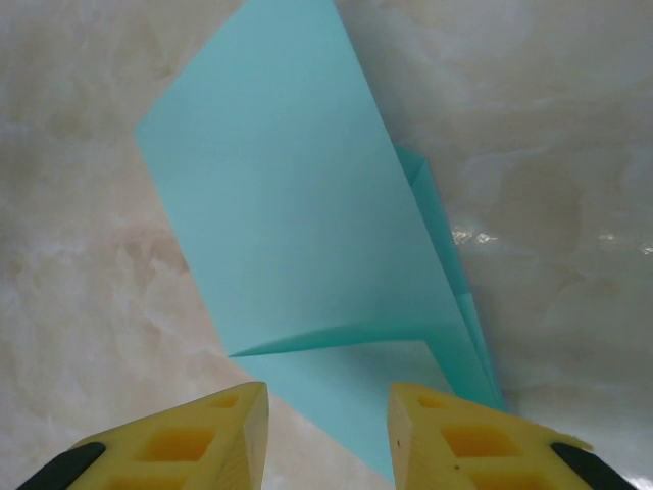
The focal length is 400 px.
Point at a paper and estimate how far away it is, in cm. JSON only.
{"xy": [268, 152], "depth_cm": 12.5}
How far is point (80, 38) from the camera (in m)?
0.18
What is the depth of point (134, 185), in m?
0.17
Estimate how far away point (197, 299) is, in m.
0.16
